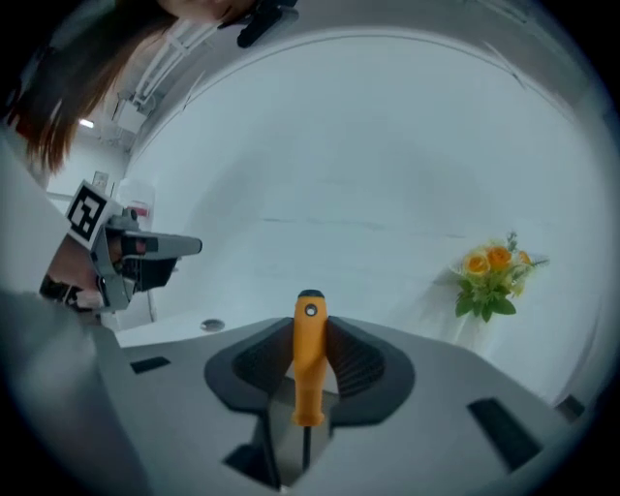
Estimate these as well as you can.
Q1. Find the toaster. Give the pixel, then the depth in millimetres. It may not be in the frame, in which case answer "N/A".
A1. N/A

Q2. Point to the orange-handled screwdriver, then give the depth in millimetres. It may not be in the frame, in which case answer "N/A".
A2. <308, 357>, 80mm

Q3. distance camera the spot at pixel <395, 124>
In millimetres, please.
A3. approx. 294mm

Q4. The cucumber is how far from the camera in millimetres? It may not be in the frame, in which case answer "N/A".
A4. N/A

